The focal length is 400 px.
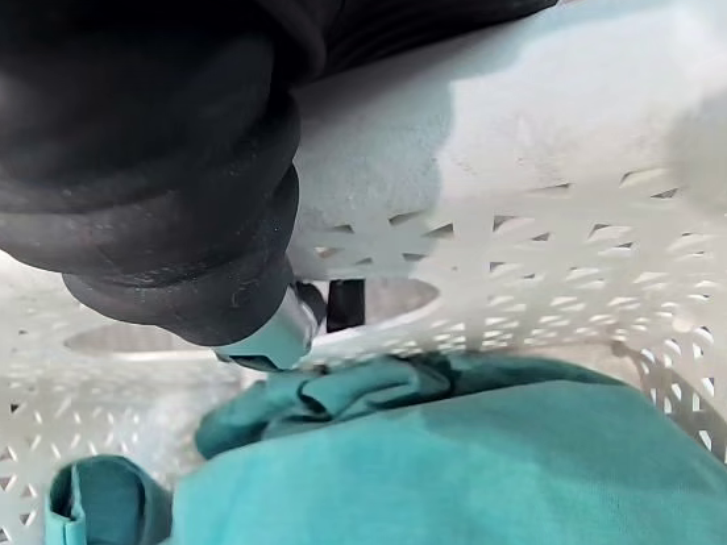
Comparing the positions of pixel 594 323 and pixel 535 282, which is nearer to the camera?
pixel 535 282

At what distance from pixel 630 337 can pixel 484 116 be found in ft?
0.576

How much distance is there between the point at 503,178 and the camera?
0.073 metres

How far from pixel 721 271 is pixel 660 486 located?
0.235 feet

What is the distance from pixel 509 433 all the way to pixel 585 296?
0.184ft

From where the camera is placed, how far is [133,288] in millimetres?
63

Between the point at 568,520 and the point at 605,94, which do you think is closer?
the point at 605,94

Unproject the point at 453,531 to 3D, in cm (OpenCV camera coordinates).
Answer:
(3.0, 8.6, 13.2)

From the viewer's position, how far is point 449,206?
0.254ft

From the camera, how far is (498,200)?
0.077 metres

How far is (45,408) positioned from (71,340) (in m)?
0.099

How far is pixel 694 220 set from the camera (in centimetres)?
9.3

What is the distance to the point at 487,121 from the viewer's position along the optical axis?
0.226 ft

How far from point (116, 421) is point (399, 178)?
25.1 centimetres

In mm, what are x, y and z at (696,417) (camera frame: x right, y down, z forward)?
(146, 64, 177)

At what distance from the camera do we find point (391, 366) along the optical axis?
185mm

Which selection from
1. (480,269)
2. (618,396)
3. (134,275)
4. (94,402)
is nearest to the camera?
(134,275)

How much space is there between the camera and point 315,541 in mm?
139

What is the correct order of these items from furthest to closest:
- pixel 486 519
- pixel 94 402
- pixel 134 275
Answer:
pixel 94 402 > pixel 486 519 > pixel 134 275

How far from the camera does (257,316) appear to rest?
7.5cm

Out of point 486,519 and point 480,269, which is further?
point 486,519

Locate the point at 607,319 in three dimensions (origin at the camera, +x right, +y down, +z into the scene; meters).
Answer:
(0.100, 0.019, 0.166)

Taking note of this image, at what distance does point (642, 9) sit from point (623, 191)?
31mm
